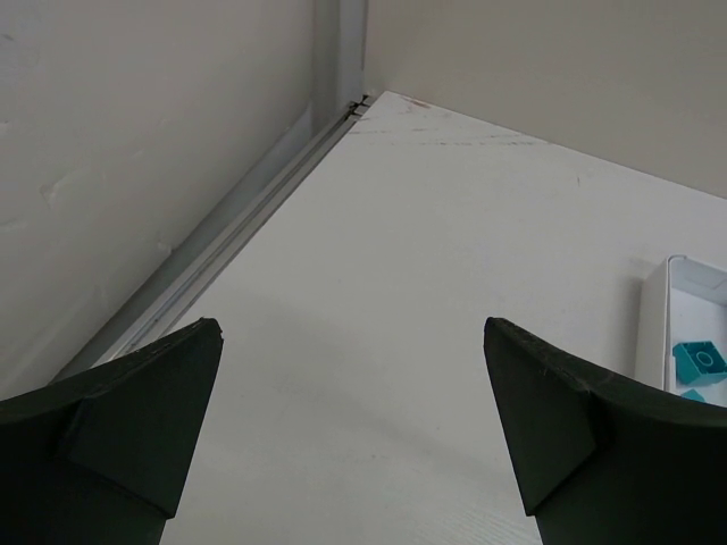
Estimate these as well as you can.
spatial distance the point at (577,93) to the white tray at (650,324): 30.1 cm
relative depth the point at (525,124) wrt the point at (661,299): 20.1 cm
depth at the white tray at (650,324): 39.0 cm
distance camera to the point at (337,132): 57.6 cm
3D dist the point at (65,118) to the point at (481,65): 46.3 cm
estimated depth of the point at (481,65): 55.8 cm
